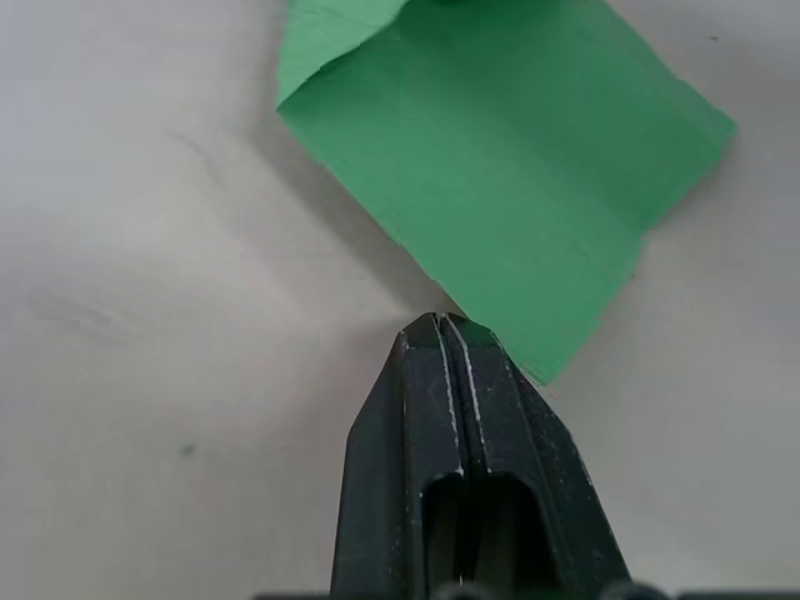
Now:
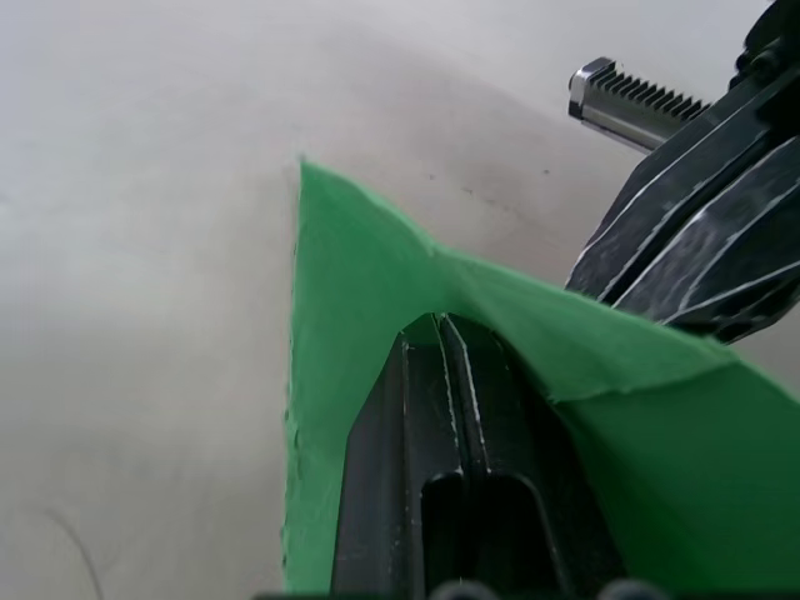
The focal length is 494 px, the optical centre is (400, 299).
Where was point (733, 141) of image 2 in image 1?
out of view
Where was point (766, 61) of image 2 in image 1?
out of view
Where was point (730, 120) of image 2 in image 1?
out of view
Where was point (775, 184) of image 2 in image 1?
out of view
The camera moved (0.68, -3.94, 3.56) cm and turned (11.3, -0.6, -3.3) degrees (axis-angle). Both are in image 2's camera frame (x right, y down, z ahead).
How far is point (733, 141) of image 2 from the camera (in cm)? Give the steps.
In image 1: out of view, so can't triangulate
Depth ≈ 8.1 cm
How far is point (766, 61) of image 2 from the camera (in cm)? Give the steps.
In image 1: out of view, so can't triangulate
Depth ≈ 8.7 cm
